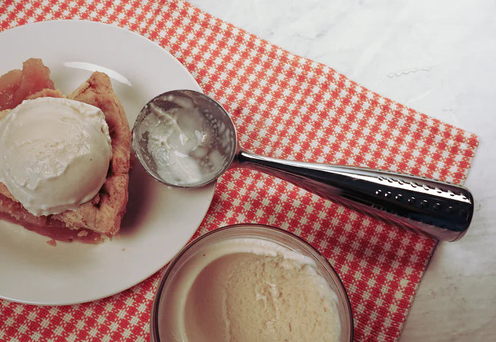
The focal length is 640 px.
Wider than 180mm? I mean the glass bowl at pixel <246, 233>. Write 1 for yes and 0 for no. 0
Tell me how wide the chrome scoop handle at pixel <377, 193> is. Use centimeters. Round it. Around 3cm across.
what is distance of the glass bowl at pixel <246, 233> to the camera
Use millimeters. Maybe 370mm.
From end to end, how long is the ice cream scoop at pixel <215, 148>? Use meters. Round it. My estimate is 0.22m.
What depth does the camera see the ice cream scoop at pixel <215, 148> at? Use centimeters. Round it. 40cm from the camera.
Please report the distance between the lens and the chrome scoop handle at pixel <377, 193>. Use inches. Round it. Maybe 15in.
